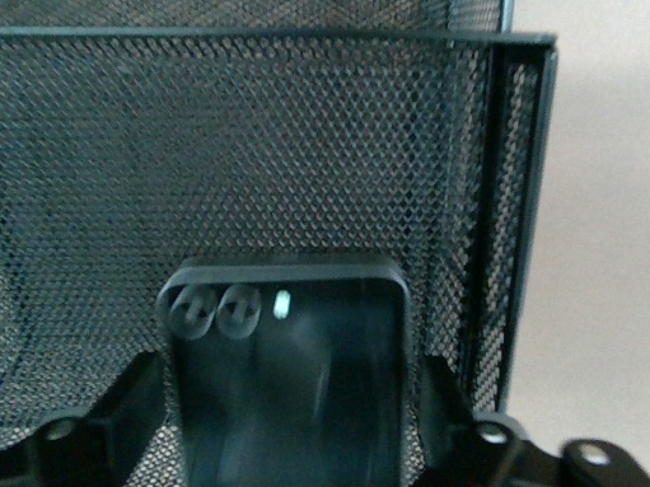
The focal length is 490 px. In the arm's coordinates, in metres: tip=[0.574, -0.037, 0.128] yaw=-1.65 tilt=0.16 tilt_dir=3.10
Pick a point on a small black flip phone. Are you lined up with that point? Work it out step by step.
Small black flip phone: pixel (289, 383)
Spot straight below the gripper: (296, 371)
Gap right in the image ≈ -0.001 m
Gap up in the image ≈ 0.011 m (measured in the arm's xy plane; from this camera angle, the point appears below the landing spot)
Image right, in the arm's axes = (cos(yaw), sin(yaw)) = (cos(-1.65), sin(-1.65)) = (-0.079, -0.997)
Image up, in the arm's axes = (-sin(yaw), cos(yaw)) = (0.997, -0.079)
Move = gap right × image right + gap up × image up = -0.001 × (-0.079, -0.997) + 0.011 × (0.997, -0.079) = (0.011, 0.000) m
Goal = tip + move = (0.574, -0.037) + (0.011, 0.000) = (0.585, -0.037) m
Distance to move = √(0.011² + 0.000²) = 0.011 m
Lined up (within 0.02 m)? 0.011 < 0.02, so yes
